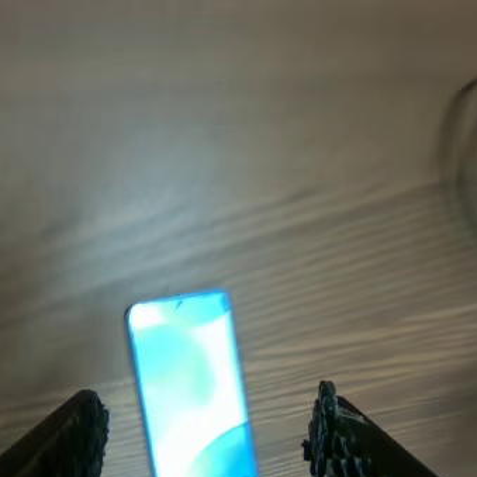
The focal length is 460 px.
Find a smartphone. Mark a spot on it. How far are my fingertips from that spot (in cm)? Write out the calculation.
Where the fingertips would meet: at (210, 416), depth ≈ 9.5 cm
Smartphone: at (180, 325), depth ≈ 32.9 cm
Ahead = object depth - fingertip depth = 32.9 - 9.5 = 23.4 cm
Right of the fingertips ≈ -2.3 cm
Down from the fingertips ≈ 1.7 cm
Total distance = √(ahead² + right² + down²) = √(23.4² + (-2.3)² + 1.7²) = 23.6 cm
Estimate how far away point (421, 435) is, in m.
0.397
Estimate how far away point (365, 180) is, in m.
0.387
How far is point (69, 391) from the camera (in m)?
0.313
